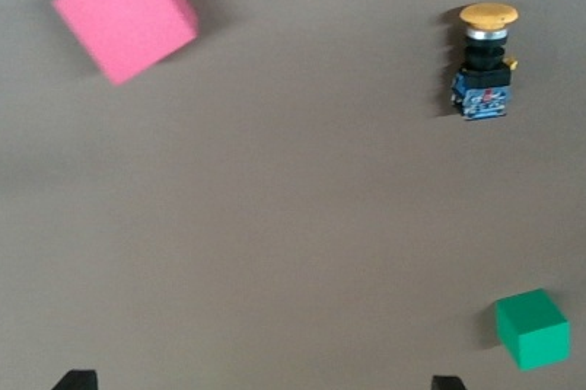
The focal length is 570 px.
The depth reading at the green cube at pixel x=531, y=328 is 52.0 centimeters.
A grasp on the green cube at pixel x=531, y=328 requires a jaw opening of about 7.1 centimeters.
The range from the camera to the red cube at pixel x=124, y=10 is 32.8 centimeters.
